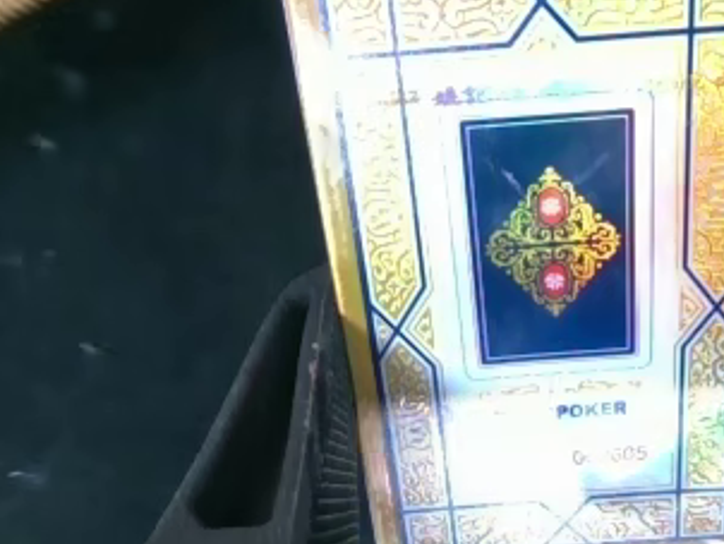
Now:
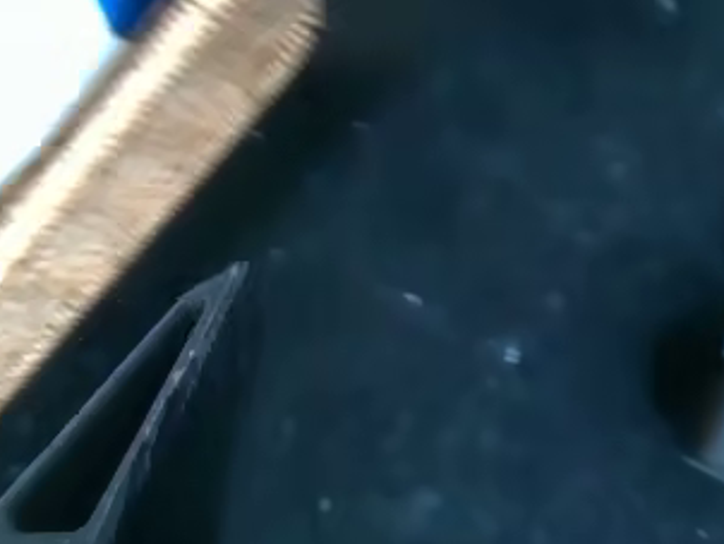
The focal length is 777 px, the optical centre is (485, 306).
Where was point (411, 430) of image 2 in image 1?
hidden
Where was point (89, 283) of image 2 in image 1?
out of view
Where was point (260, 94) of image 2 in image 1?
out of view
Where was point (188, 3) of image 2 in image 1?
out of view
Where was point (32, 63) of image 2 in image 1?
out of view
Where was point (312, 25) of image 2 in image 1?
out of view
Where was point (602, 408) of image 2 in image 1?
out of view
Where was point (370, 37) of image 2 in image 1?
out of view
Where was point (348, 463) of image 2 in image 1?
hidden
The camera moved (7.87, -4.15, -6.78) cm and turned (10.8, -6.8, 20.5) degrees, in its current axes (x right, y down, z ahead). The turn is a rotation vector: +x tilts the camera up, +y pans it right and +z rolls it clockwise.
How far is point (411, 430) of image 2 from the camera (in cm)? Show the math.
Match in image 1: hidden, so can't triangulate
Estimated depth ≈ 24.5 cm
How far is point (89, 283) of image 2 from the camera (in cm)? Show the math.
Match in image 1: out of view, so can't triangulate
Estimated depth ≈ 24.1 cm
